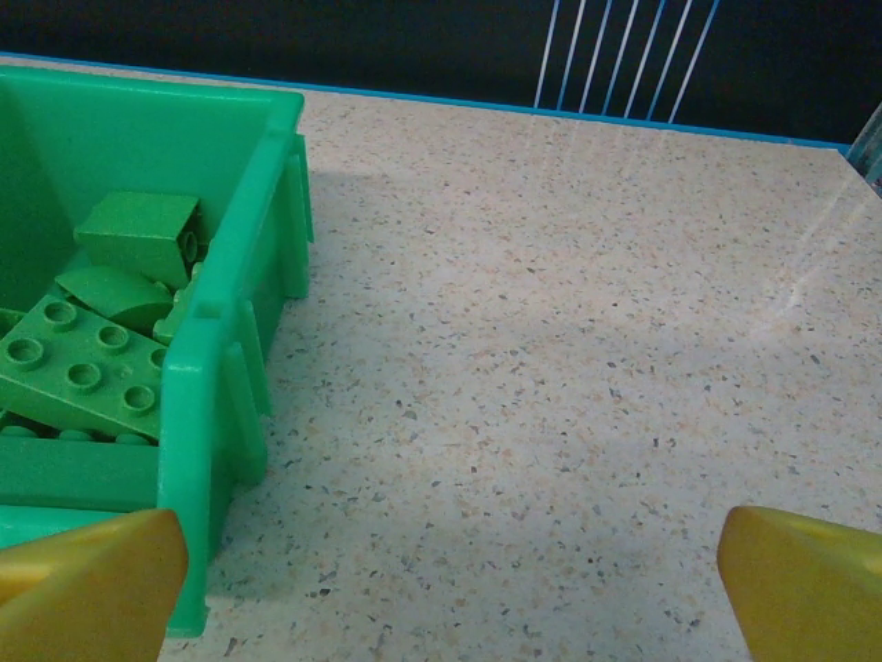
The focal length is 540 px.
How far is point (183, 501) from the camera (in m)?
0.120
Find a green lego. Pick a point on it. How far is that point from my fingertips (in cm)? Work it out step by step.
Where the fingertips would meet: at (451, 537), depth ≈ 9.3 cm
Green lego: at (75, 371), depth ≈ 15.7 cm
Ahead = object depth - fingertip depth = 15.7 - 9.3 = 6.4 cm
Right of the fingertips ≈ -10.9 cm
Down from the fingertips ≈ -2.4 cm
Total distance = sqrt(ahead^2 + right^2 + down^2) = sqrt(6.4^2 + (-10.9)^2 + (-2.4)^2) = 12.9 cm
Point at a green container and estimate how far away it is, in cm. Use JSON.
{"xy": [84, 138], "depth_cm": 21.2}
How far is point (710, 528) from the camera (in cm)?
18.4
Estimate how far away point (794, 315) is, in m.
0.266
